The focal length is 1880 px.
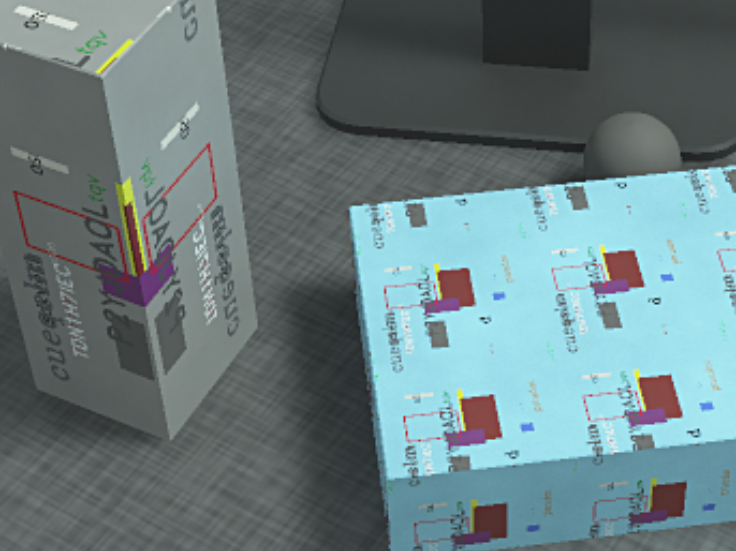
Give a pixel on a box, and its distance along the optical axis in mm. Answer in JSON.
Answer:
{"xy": [110, 172], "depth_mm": 704}

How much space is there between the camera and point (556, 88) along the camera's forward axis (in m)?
0.951

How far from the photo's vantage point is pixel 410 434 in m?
0.740

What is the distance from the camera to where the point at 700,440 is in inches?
28.74

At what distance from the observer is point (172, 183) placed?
741 millimetres

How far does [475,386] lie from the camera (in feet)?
2.476

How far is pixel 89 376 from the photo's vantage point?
81.0 centimetres

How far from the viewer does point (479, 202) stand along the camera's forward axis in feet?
2.723

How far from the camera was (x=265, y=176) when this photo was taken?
930mm
